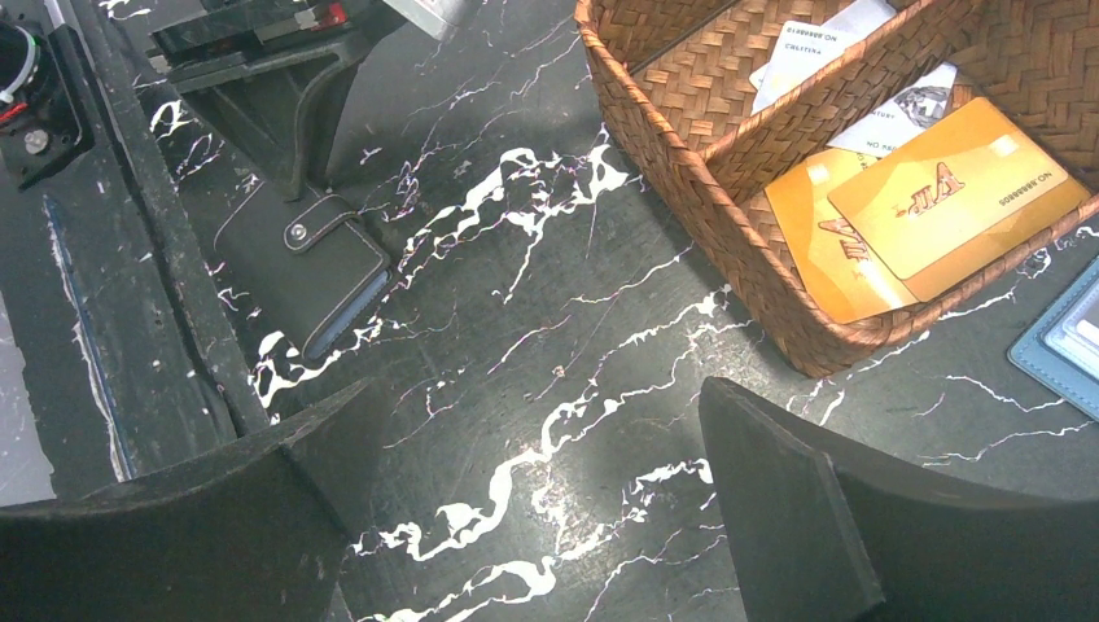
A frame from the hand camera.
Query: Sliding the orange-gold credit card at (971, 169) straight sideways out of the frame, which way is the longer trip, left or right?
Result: Left.
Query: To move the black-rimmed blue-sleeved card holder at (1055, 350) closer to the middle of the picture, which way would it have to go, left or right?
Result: Left.
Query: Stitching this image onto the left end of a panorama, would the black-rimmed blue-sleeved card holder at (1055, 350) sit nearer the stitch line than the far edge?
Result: Yes.
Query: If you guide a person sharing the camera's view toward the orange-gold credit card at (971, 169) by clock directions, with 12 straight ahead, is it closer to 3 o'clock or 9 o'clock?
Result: 3 o'clock.
